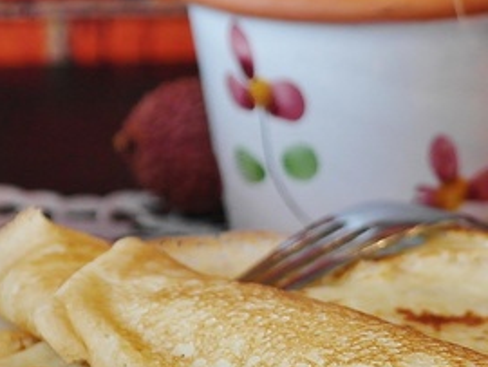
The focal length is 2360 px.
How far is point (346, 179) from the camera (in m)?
0.79
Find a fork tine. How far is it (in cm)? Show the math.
Location: (320, 257)
Endpoints: (243, 279), (380, 230)
Size in the image = √((380 − 243)² + (279 − 230)²) = 145 px
True size ≈ 4.4 cm
Depth = focal length × true size / size in the image = 2360 × 4.4 / 145 = 71.6 cm
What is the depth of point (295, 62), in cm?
78.1
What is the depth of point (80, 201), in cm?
86.9
